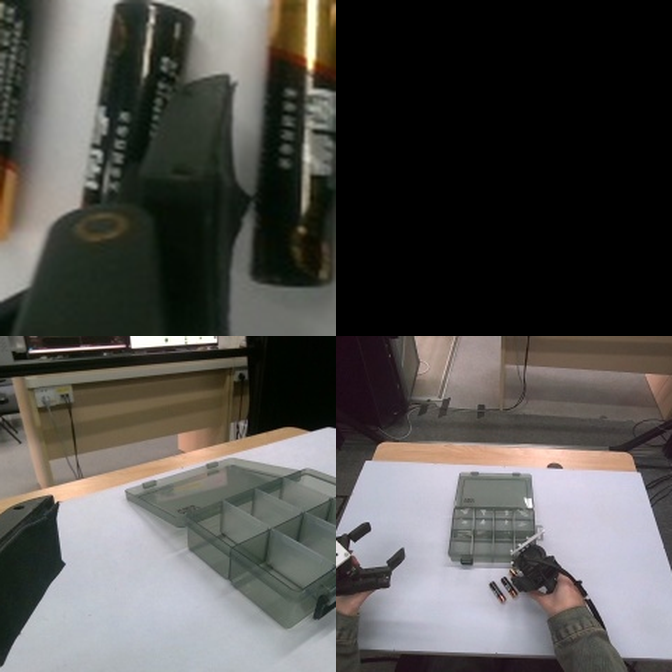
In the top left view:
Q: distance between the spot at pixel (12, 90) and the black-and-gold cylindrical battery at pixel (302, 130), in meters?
0.050 meters
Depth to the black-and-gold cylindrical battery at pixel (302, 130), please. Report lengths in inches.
3.9 inches
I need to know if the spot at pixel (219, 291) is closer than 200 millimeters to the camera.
yes
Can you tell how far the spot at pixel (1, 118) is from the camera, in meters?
0.111 meters
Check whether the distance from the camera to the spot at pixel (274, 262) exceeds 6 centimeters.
yes
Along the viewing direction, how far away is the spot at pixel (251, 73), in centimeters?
11.3 centimeters
